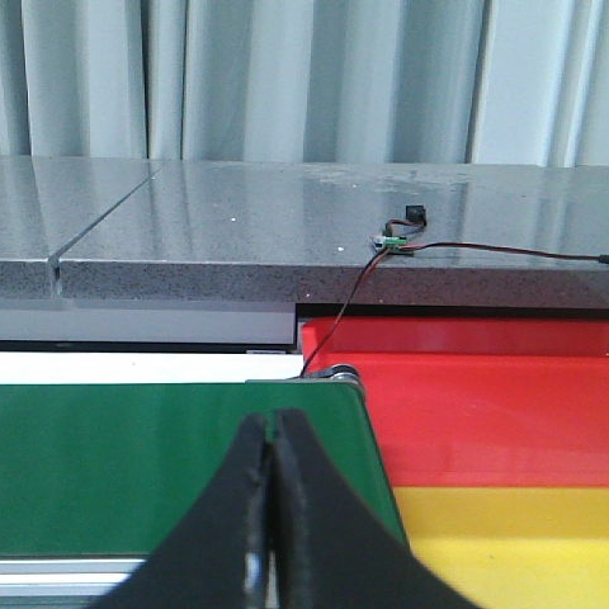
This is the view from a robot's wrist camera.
The red plastic tray located at x=480, y=402 lies roughly 44.3 cm from the fingertips.
